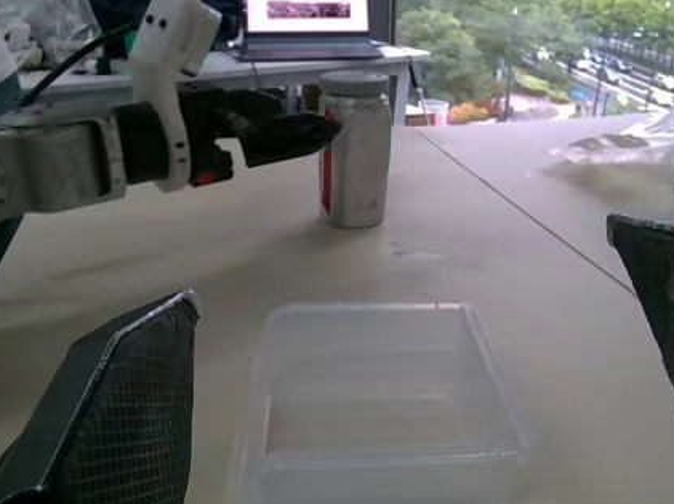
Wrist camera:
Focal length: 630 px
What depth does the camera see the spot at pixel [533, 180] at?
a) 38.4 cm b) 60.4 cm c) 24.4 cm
b
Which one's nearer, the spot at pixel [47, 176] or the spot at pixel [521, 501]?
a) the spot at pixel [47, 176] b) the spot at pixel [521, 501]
b
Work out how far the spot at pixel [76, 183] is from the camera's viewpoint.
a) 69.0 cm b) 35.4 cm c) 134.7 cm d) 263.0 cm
b
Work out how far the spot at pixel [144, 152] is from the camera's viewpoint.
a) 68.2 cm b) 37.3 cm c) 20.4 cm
b
